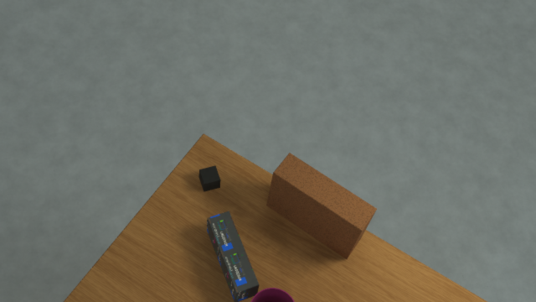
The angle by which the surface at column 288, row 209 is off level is 90 deg.
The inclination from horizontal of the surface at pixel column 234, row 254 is 0 deg.
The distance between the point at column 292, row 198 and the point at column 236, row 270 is 6.1 inches.
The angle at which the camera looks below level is 58 deg.
